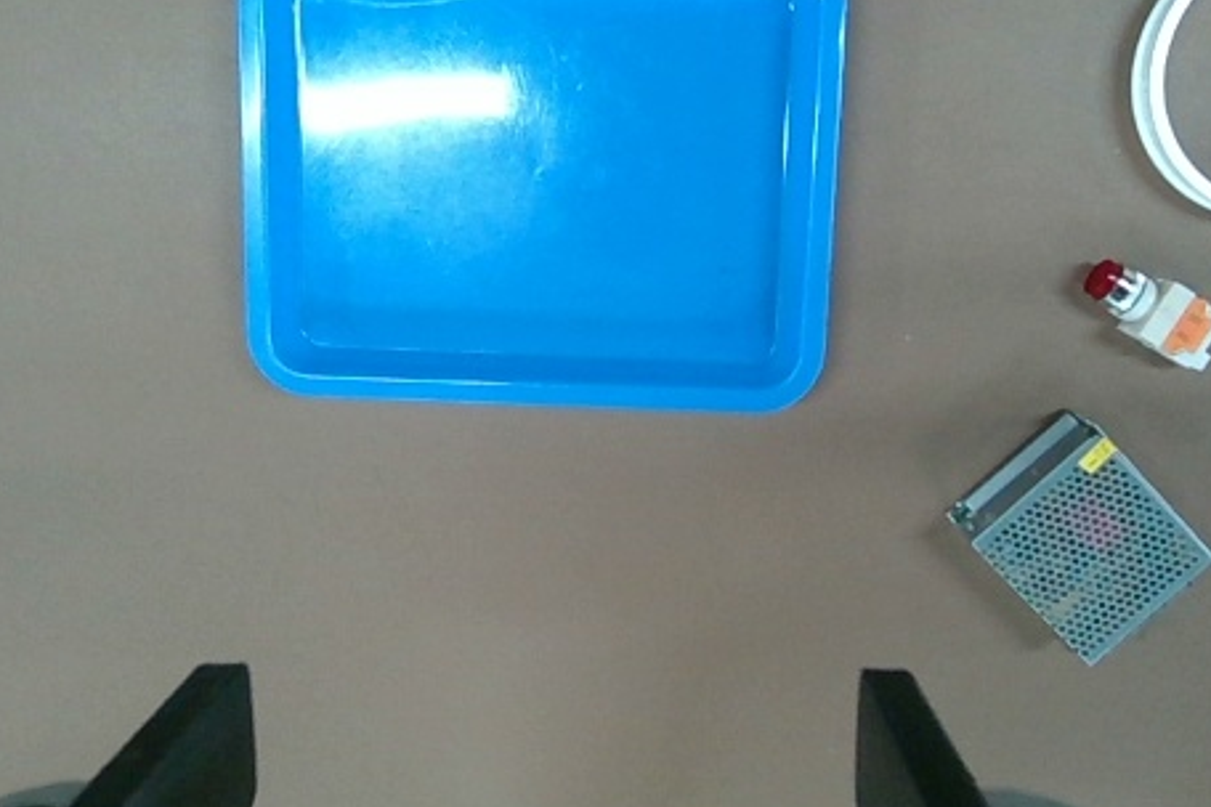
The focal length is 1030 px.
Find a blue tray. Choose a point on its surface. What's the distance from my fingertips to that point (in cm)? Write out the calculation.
Where the fingertips would meet: pixel (554, 727), depth ≈ 16.4 cm
Blue tray: pixel (543, 147), depth ≈ 60.3 cm
Forward = object depth - fingertip depth = 60.3 - 16.4 = 43.9 cm
Right of the fingertips ≈ -3.4 cm
Down from the fingertips ≈ -17.4 cm
Distance = √(forward² + right² + down²) = √(43.9² + (-3.4)² + (-17.4)²) = 47.3 cm
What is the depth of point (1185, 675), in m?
0.65
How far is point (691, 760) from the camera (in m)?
0.67
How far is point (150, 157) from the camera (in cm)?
60.8
